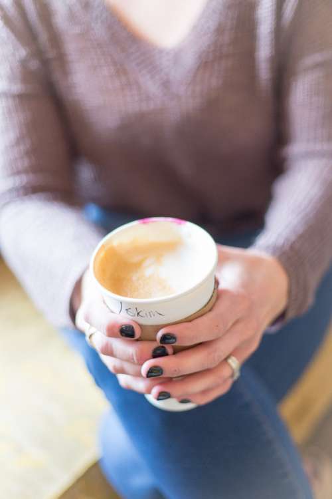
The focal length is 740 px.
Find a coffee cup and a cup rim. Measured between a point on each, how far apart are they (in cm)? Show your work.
Coffee cup: pixel (157, 277), depth ≈ 54.5 cm
Cup rim: pixel (159, 298), depth ≈ 49.5 cm
Difference in the image plane ≈ 1.2 cm
Depth difference = 54.5 - 49.5 = 5.0 cm
Distance = sqrt(difference in the image plane^2 + depth difference^2) = sqrt(1.2^2 + 5.0^2) = 5.1 cm
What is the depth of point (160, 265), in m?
0.55
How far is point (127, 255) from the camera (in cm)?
55.9
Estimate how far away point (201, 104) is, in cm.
69.8
